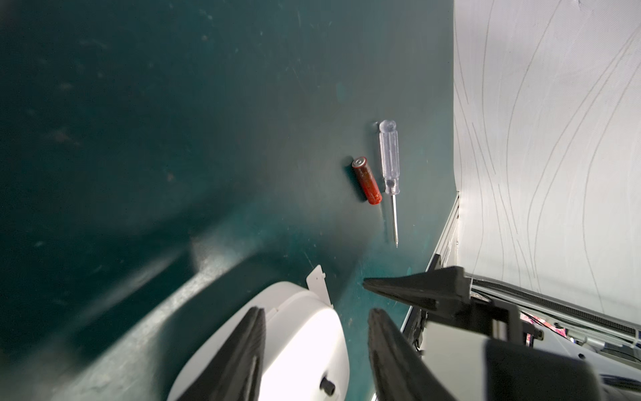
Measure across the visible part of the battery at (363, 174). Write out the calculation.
True size ~ 4.8 cm
Edges: (357, 158), (376, 204)
Apparent size = sqrt((376 - 357)**2 + (204 - 158)**2) = 50 px
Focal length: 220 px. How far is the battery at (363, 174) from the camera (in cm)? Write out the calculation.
Distance = focal length * true size / apparent size = 220 * 4.8 / 50 = 21.1 cm
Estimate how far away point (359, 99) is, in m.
0.19
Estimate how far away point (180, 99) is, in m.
0.09
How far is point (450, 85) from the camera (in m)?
0.40
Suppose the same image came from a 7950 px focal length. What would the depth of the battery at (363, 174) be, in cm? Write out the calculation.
Distance = focal length * true size / apparent size = 7950 * 4.8 / 50 = 763.2 cm
